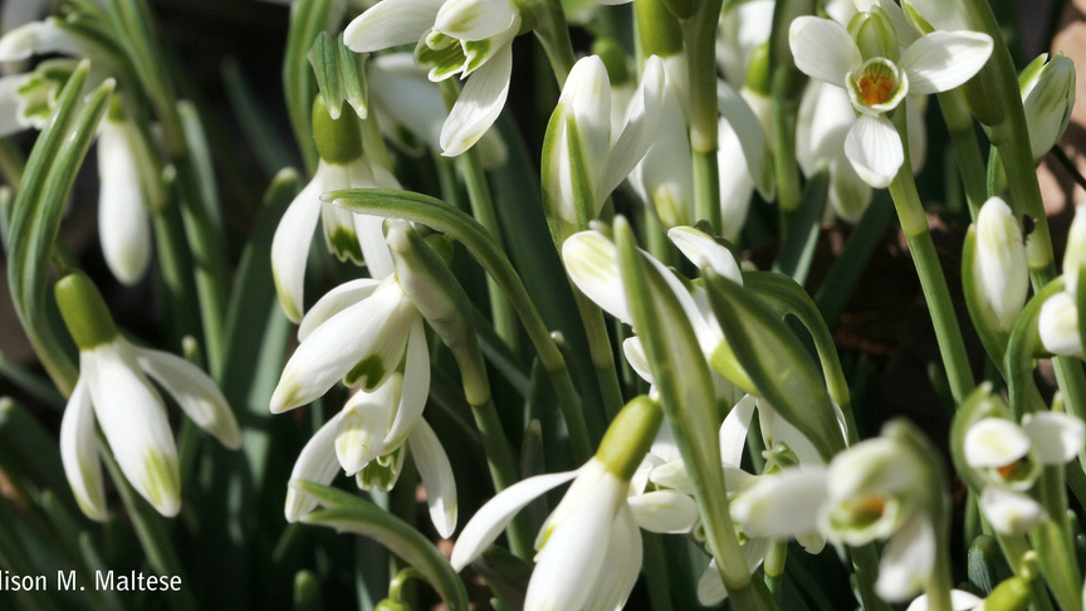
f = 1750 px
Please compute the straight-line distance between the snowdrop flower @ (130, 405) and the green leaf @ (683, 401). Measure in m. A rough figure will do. about 0.09 m
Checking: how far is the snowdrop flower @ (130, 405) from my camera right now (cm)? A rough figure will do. about 23 cm
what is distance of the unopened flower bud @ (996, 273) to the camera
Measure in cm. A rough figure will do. about 19 cm
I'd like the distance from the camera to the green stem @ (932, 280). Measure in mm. about 204 mm
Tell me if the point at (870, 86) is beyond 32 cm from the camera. no
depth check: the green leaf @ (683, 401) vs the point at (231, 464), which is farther the point at (231, 464)
